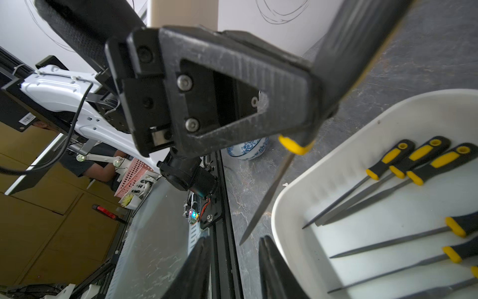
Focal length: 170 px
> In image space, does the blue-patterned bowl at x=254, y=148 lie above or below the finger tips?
The blue-patterned bowl at x=254, y=148 appears above the finger tips in the photo.
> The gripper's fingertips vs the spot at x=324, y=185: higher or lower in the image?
In the image, the gripper's fingertips appear lower than the spot at x=324, y=185.
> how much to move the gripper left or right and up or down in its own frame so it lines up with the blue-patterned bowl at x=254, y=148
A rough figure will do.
Shift 0.04 m right and 0.07 m down.
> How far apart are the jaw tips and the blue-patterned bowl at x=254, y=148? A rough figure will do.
About 0.27 m straight-line.
